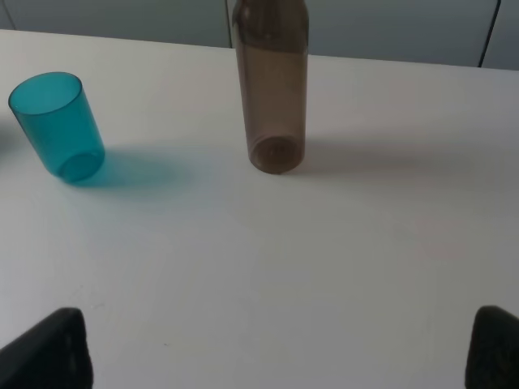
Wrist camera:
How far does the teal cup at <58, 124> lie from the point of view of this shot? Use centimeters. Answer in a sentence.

Along the camera's viewing axis, the teal cup at <58, 124> is 46.2 cm out.

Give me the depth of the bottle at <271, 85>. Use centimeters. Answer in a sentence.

From the lens, the bottle at <271, 85> is about 42.9 cm away.

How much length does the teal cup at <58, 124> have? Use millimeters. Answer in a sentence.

The longest measurement of the teal cup at <58, 124> is around 112 mm.

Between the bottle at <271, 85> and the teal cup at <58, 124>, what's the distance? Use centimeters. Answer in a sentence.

The 3D distance between the bottle at <271, 85> and the teal cup at <58, 124> comes to 20.1 cm.

